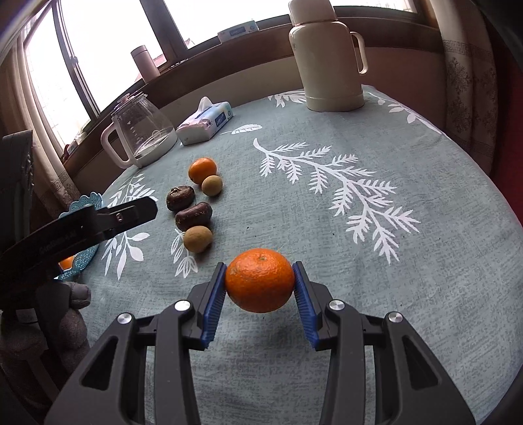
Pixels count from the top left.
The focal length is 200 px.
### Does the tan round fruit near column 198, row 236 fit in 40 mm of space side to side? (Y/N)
Y

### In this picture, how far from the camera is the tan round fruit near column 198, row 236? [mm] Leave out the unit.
183

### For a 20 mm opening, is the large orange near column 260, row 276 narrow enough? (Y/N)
N

